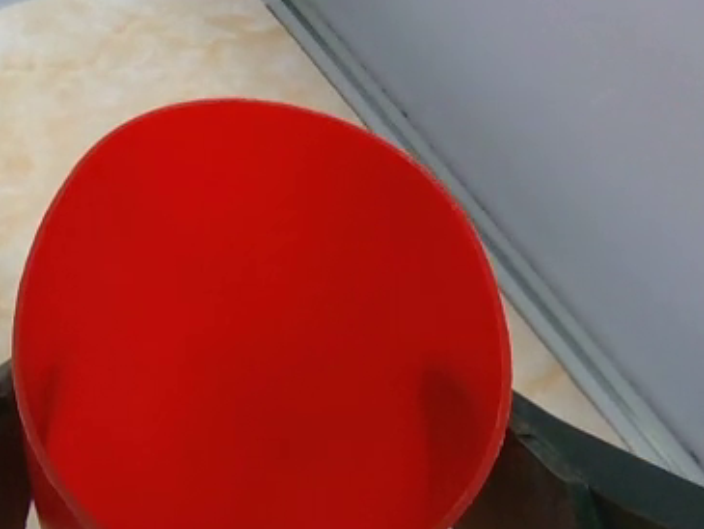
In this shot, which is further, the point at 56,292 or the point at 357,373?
the point at 357,373

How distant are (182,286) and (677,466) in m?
0.354

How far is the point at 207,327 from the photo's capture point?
0.486 feet

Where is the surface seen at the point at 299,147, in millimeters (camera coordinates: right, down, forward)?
(-9, -20, 129)

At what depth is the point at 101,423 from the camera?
0.469 feet

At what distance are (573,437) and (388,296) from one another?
0.041 meters

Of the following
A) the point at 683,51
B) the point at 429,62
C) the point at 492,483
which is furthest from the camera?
the point at 429,62

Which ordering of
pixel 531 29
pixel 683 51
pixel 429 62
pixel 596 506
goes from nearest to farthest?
pixel 596 506
pixel 683 51
pixel 531 29
pixel 429 62

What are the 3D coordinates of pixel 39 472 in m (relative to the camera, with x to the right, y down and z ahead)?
(-0.040, 0.027, 0.093)

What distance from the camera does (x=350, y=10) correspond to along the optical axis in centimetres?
50.0

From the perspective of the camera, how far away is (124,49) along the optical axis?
41.3 cm

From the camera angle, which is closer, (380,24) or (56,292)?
(56,292)

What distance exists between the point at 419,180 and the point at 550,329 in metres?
0.306

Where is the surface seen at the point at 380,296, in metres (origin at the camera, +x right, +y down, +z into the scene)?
(0.005, 0.006, 0.138)

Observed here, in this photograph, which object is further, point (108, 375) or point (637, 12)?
point (637, 12)

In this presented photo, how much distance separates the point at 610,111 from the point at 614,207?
5.2 centimetres

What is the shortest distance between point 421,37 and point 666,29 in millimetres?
156

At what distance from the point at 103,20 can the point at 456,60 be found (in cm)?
20.4

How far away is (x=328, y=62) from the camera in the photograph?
46.6 cm

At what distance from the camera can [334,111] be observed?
429mm

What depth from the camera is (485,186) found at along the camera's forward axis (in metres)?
0.469

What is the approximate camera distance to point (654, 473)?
97mm

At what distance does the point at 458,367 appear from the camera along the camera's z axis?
0.123 m
